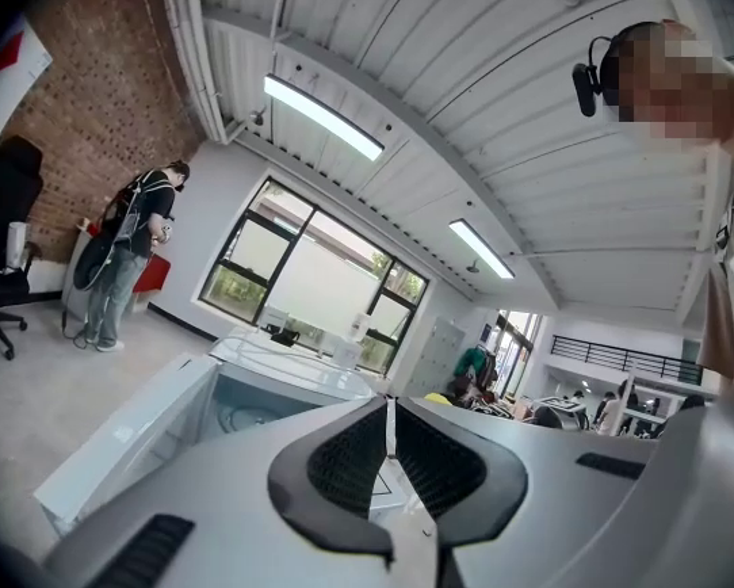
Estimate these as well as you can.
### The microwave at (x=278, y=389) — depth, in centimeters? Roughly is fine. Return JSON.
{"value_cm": 41}

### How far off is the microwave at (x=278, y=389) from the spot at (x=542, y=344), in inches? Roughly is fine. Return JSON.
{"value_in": 272}

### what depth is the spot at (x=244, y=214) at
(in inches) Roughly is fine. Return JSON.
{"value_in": 115}

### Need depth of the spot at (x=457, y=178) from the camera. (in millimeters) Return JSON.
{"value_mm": 1585}

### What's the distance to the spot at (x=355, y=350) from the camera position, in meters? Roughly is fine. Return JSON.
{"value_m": 3.00}

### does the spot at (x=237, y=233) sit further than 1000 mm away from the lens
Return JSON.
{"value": true}

